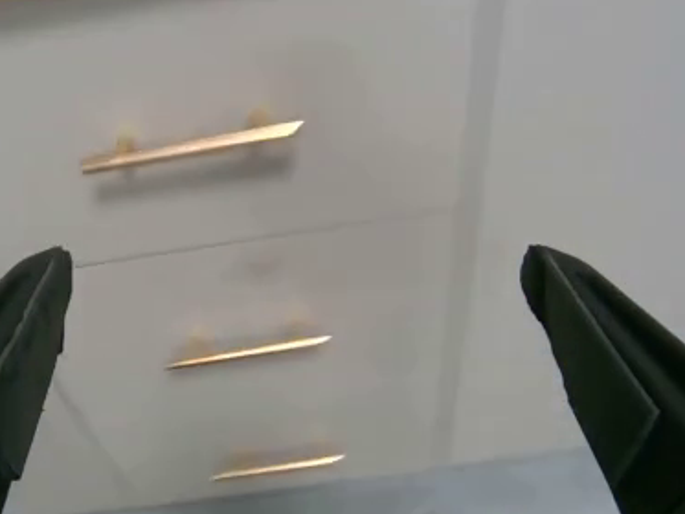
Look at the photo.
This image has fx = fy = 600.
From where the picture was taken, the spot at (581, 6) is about 441 millimetres away.
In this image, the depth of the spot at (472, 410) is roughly 781 millimetres.
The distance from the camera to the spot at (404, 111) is 463 millimetres.
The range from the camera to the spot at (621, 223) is 604 millimetres.
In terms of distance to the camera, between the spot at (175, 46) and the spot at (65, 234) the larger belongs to the spot at (65, 234).
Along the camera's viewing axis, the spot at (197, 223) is 486 millimetres out.
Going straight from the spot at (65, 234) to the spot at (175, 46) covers 181 millimetres.
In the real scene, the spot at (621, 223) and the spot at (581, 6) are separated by 235 millimetres, point to point.
